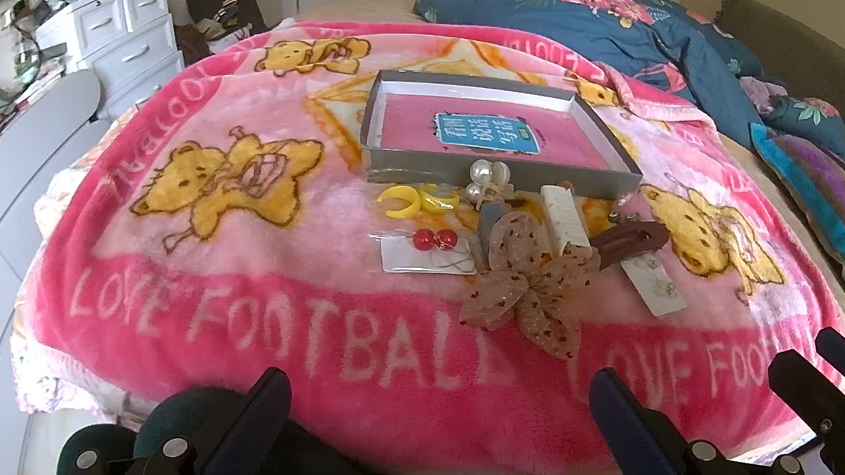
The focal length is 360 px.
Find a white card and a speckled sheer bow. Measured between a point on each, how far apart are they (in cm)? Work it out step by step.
White card: at (400, 255), depth ≈ 26.9 cm
Speckled sheer bow: at (527, 284), depth ≈ 24.2 cm
Difference across the image ≈ 9.1 cm
Depth difference = 26.9 - 24.2 = 2.7 cm
Total distance = √(difference across the image² + depth difference²) = √(9.1² + 2.7²) = 9.5 cm
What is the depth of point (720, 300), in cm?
28.3
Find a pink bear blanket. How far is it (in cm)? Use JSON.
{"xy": [212, 252], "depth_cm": 26.4}
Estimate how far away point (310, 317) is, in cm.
23.3
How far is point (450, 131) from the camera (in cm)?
41.5
